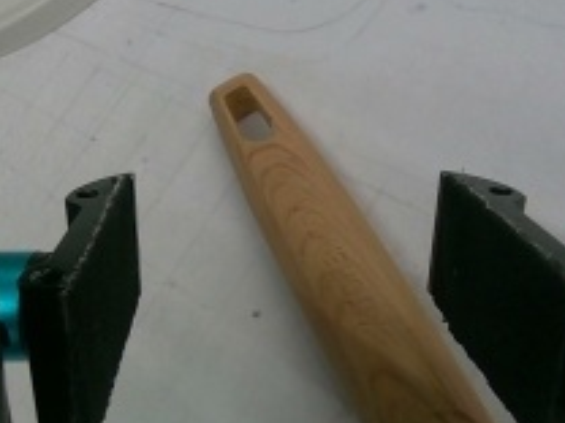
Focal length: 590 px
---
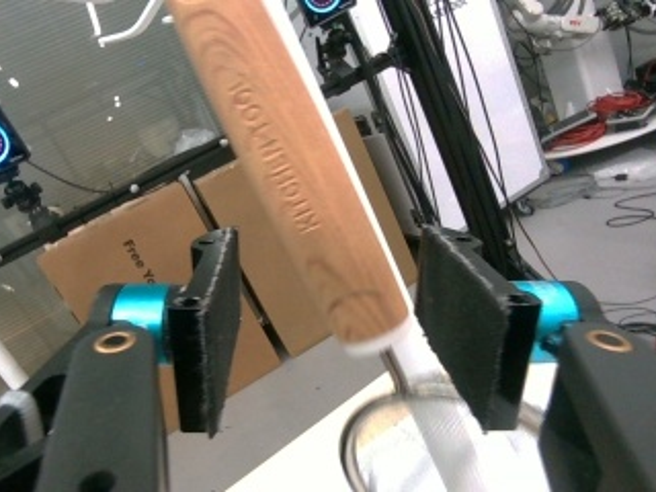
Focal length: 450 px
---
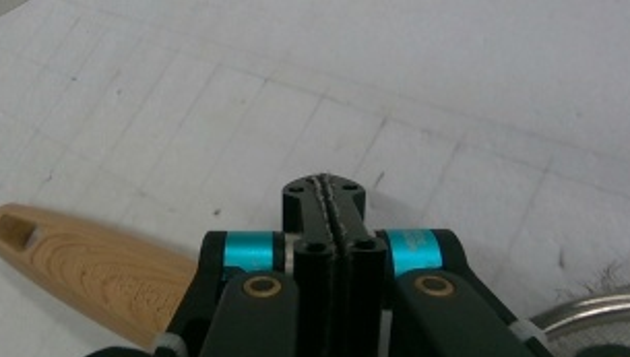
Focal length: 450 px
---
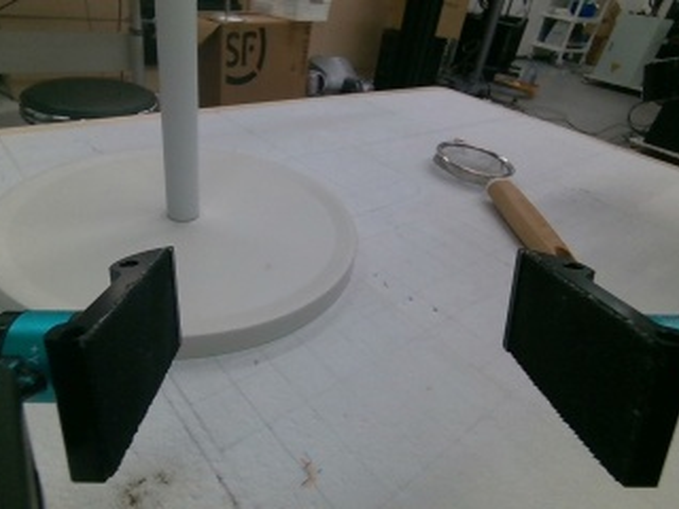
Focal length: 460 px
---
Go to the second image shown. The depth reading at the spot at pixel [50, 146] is 223.3 cm.
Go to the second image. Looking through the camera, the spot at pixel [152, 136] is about 244.1 cm away.
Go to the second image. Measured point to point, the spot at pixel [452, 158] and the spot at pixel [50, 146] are 205.3 cm apart.
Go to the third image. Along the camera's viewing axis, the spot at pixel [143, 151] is 13.8 cm out.
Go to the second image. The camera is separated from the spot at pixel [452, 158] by 138.6 cm.
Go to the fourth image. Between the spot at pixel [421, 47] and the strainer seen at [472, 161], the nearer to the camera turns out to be the strainer seen at [472, 161].
